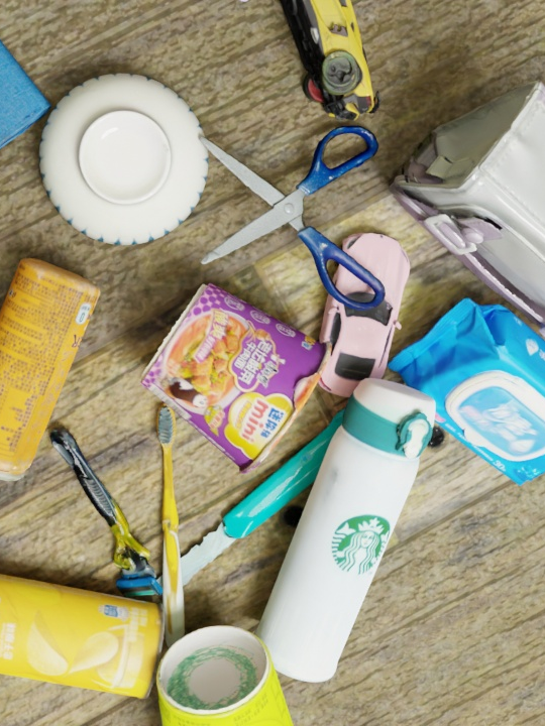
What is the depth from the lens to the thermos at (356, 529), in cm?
66.8
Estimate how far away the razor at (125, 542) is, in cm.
68.1
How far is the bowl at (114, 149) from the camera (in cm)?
61.7
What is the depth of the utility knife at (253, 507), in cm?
70.0
